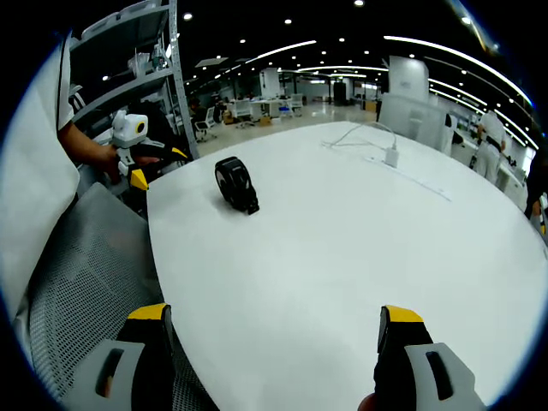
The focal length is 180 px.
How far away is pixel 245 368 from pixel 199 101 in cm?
578.6

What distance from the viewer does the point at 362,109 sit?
4427mm

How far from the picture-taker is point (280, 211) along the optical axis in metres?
0.304

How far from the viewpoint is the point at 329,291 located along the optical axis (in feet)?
0.616

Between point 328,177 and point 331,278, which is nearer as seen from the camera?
point 331,278

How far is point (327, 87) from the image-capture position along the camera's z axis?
4557 mm

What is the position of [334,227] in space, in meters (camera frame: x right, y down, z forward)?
(0.088, 0.015, 0.263)

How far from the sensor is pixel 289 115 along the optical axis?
400.0cm

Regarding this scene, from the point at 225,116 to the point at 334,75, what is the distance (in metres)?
3.736

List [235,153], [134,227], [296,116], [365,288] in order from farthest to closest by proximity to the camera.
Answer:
[296,116] > [235,153] > [134,227] > [365,288]

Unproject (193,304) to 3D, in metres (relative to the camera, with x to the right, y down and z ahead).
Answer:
(-0.100, 0.105, 0.185)

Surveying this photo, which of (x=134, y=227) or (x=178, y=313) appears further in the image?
(x=134, y=227)

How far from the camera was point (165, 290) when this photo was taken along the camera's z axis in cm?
19.9

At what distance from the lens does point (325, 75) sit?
435.6 centimetres

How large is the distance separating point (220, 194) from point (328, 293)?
28.1 cm

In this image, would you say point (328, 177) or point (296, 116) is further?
point (296, 116)

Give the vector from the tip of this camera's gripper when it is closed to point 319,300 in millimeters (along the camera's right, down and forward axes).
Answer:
(45, 30, 55)

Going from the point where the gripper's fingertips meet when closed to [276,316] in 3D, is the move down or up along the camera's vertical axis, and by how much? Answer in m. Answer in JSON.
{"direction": "down", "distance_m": 0.043}

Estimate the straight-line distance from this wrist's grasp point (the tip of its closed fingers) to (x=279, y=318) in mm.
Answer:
63

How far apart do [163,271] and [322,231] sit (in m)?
0.245

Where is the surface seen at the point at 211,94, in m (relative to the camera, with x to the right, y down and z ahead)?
(-1.965, -3.795, 4.421)

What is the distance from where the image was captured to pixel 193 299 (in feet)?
0.627

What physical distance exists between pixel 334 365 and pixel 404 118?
1197 millimetres

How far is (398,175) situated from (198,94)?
5.954 m

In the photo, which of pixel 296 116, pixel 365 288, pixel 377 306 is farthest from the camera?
pixel 296 116

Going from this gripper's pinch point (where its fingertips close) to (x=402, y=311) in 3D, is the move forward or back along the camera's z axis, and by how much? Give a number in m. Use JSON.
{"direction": "back", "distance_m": 0.043}

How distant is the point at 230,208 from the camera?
1.060 ft
